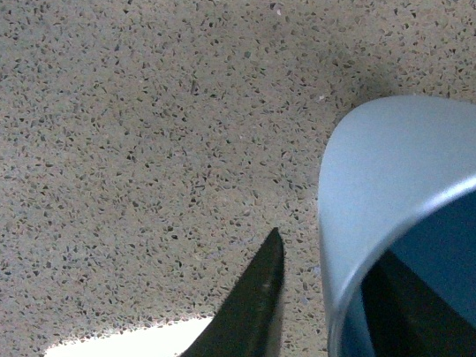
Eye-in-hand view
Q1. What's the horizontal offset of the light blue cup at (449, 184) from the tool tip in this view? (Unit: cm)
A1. 2.3 cm to the right

